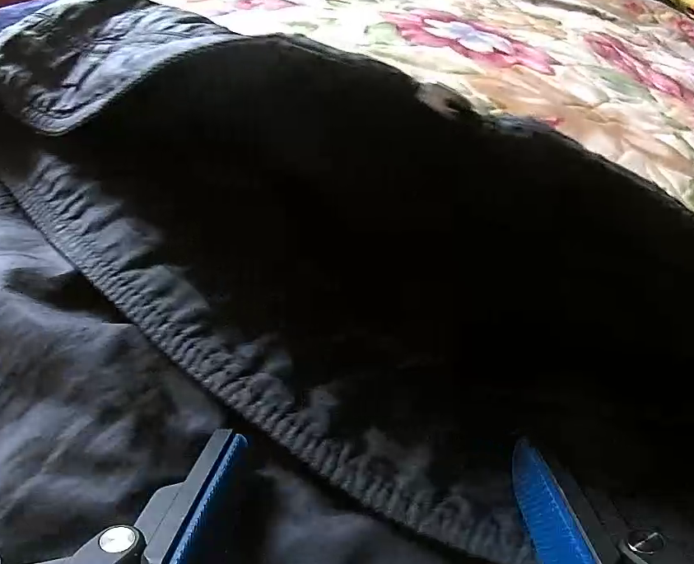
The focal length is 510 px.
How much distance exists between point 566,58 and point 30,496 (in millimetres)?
696

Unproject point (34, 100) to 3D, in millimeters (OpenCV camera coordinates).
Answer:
(-122, -71, 161)

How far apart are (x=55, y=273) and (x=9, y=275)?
0.02 m

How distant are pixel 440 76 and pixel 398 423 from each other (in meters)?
0.40

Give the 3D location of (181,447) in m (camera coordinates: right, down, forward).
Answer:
(-0.039, 0.038, 0.111)

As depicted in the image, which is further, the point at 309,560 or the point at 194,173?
the point at 194,173

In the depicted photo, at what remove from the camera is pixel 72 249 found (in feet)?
0.48

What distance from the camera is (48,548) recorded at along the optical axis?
0.09 m

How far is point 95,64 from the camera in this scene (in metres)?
0.16

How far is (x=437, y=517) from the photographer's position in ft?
0.34

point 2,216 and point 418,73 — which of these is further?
point 418,73

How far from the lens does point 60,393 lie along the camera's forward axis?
118 millimetres

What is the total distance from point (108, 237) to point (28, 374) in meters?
0.05

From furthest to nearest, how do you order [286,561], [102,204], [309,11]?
[309,11]
[102,204]
[286,561]

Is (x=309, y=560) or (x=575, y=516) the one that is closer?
(x=575, y=516)

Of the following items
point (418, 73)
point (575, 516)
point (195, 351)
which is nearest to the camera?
point (575, 516)

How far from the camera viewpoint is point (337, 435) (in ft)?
0.38

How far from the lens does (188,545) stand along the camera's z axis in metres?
0.07

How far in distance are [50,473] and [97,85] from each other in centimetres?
12.9

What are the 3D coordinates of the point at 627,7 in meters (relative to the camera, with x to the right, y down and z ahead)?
(0.688, -0.704, 0.999)

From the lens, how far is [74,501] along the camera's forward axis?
9.9 cm

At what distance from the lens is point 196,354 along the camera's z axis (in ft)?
0.41

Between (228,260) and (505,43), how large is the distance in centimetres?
56.1
